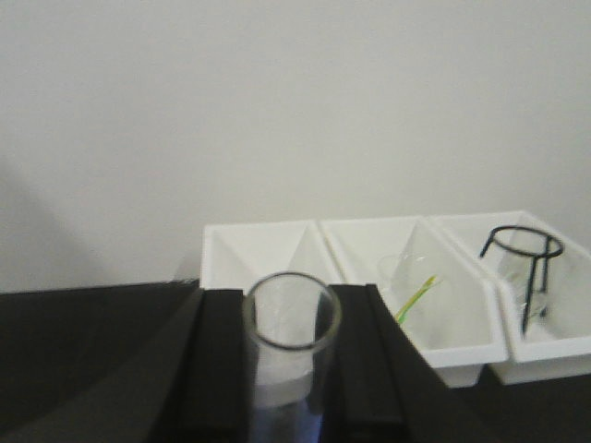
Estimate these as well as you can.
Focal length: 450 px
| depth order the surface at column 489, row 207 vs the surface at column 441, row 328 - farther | The surface at column 489, row 207. |
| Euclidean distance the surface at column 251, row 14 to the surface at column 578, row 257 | 0.515 meters. |
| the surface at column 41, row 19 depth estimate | 0.563 meters. |
